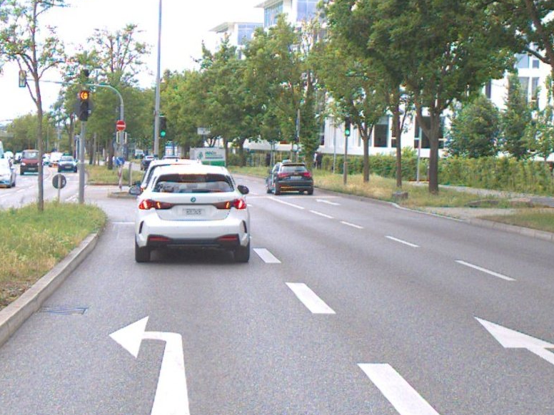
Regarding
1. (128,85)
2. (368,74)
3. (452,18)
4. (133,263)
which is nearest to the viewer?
(133,263)

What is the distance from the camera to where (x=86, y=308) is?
12343 millimetres

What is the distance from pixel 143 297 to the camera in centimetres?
1311

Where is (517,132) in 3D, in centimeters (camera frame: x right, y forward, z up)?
(1492, 7214, 444)

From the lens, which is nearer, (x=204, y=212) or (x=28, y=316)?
(x=28, y=316)

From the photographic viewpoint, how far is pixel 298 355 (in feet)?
30.4

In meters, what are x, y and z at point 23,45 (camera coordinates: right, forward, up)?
(-5.89, 26.42, 3.59)

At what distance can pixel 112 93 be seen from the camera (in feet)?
246

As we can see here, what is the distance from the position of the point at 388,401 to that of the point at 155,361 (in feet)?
7.13

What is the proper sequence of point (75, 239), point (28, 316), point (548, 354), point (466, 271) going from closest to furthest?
point (548, 354), point (28, 316), point (466, 271), point (75, 239)

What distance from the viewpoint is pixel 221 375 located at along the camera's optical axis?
8.43 meters

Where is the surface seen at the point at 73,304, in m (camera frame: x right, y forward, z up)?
(-2.19, 12.37, -1.00)

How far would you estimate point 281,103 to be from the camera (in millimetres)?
76942

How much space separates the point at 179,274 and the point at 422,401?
28.4 feet

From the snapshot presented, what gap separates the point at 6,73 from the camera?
2775cm

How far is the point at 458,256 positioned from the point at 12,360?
11392 millimetres

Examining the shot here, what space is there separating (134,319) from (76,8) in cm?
1732

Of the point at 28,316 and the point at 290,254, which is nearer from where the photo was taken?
the point at 28,316

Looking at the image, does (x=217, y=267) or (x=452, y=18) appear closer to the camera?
(x=217, y=267)

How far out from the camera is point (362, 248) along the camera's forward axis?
20956 millimetres

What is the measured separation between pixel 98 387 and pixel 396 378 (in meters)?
2.12

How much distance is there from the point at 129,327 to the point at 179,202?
6.80 metres

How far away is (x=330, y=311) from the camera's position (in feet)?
39.5
